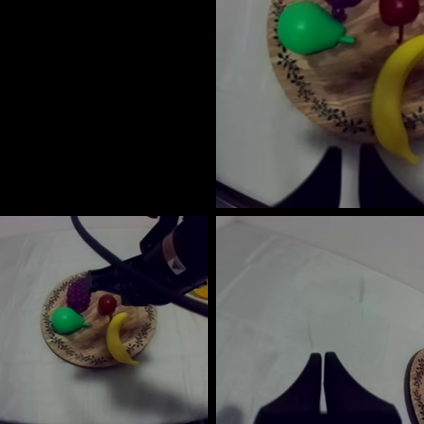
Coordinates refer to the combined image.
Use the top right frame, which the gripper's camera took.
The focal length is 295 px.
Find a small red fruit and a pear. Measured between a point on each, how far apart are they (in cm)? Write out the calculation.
Small red fruit: at (399, 4), depth ≈ 31.2 cm
Pear: at (306, 28), depth ≈ 32.2 cm
Offset across the image ≈ 10.7 cm
Depth offset = 32.2 - 31.2 = 1.0 cm
Total distance = √(offset across the image² + depth offset²) = √(10.7² + 1.0²) = 10.7 cm
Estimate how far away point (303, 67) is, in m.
0.369
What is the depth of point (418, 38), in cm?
32.2
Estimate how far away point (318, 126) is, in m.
0.372
